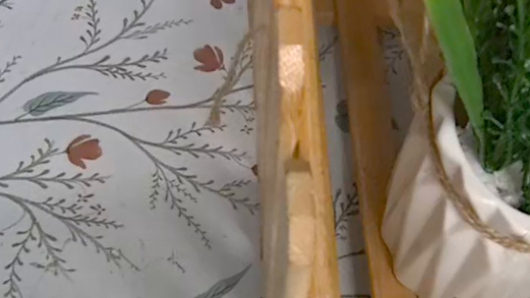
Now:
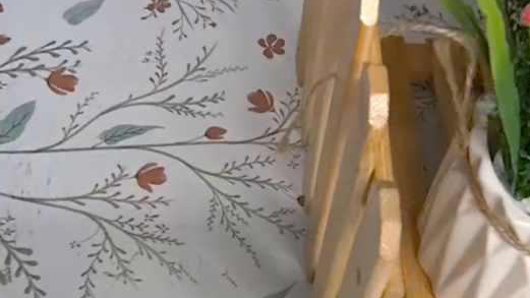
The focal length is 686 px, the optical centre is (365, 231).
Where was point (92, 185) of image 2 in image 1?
[16, 164]
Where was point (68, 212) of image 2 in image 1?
out of view
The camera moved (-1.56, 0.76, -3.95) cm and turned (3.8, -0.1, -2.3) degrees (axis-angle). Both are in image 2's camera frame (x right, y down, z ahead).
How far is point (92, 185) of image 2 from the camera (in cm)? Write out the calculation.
Match in image 1: (16, 164)
Lens distortion: small
With the camera's turn undone = (16, 164) rotated by (-3.8, 0.1, 2.3) degrees = (21, 196)
Shift in x = 21 - 92 = -71 px
Pixels from centre = 21 - 365 = -344 px
Depth = (focal length * move right - pixels from centre * move ahead) / shift = (686 * (-1.56) - (-344) * (-3.95)) / (-71) = (-1070.16 - 1358.8) / (-71) = -2428.96 / (-71) = 34.2 cm
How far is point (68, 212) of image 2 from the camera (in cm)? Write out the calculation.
Match in image 1: out of view, so can't triangulate
Depth ~ 33.5 cm
